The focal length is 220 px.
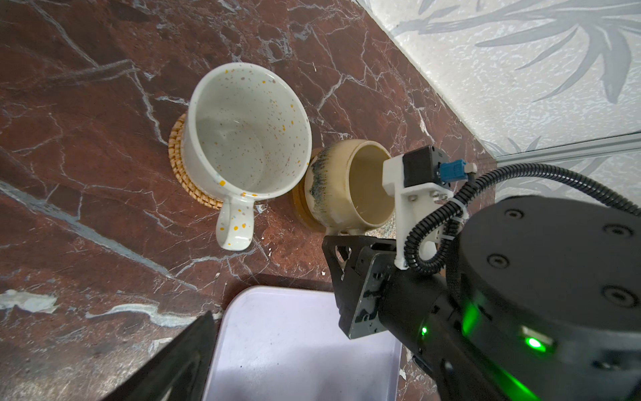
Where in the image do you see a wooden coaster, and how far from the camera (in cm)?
(301, 212), 28.2 cm

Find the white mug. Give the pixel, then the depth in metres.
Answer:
(246, 132), 0.240 metres

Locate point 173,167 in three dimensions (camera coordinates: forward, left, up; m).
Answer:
(0.211, 0.136, 0.028)

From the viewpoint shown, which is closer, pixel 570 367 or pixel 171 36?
pixel 570 367

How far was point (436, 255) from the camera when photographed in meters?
0.163

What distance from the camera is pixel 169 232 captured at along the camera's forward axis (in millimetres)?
210

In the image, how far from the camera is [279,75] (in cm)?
28.5

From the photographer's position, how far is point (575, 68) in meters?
0.454

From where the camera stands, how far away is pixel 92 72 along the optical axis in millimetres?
184

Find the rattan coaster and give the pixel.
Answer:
(180,162)

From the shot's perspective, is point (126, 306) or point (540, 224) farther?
point (126, 306)

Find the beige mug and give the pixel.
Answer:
(350, 187)

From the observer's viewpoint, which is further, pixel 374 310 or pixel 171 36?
pixel 171 36

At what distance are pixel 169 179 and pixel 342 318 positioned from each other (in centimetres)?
19.4

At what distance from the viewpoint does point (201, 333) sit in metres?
0.084

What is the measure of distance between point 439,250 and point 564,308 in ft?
0.330

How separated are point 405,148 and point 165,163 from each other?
0.394 m

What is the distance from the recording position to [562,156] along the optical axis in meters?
0.663

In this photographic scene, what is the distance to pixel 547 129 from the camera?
24.56 inches

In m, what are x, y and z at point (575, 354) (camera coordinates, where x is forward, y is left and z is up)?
(0.064, -0.073, -0.041)

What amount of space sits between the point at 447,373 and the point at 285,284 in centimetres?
21.8
